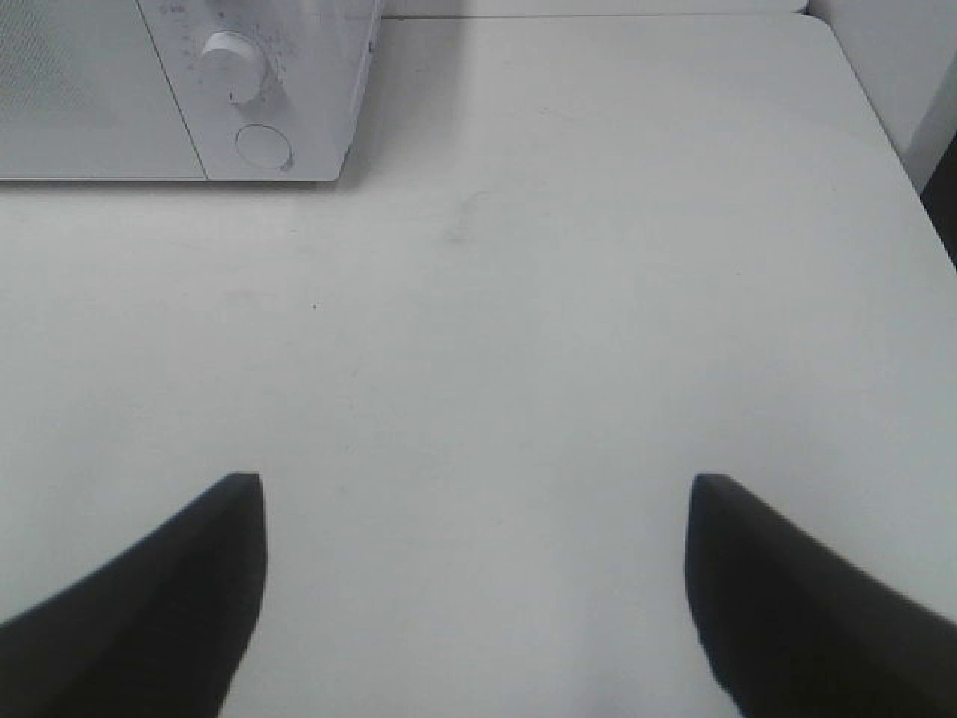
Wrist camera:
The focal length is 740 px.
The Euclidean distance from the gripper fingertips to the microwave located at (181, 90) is 43.0 cm.
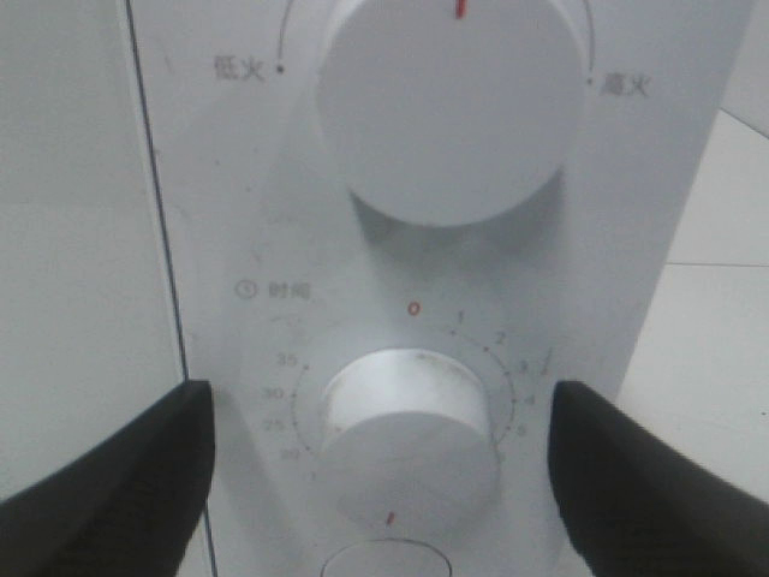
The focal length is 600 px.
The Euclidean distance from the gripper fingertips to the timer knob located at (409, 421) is 0.8 cm.
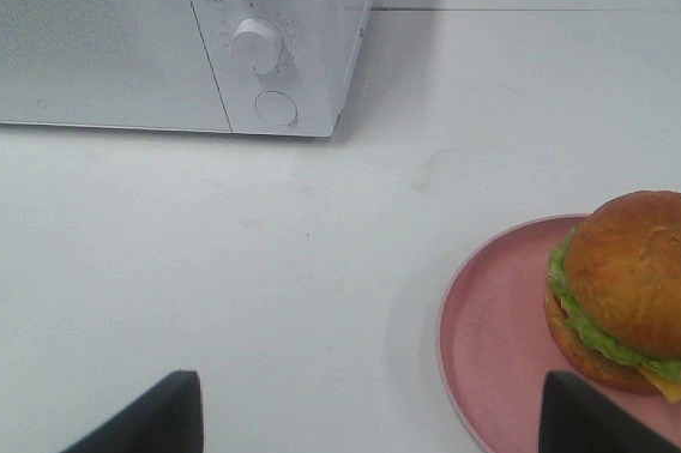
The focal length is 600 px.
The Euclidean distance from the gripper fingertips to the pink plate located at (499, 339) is 28.6 cm.
